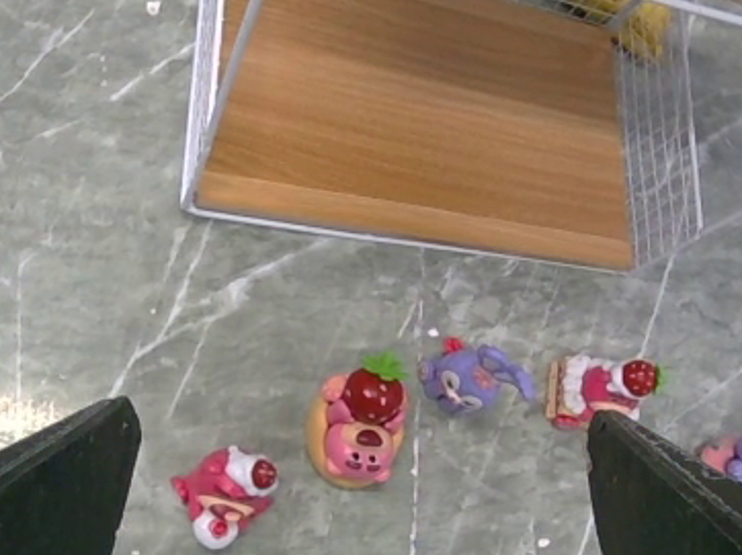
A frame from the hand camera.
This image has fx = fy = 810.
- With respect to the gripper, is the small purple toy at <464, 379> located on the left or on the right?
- Right
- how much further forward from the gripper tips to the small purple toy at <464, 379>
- 17.5 centimetres
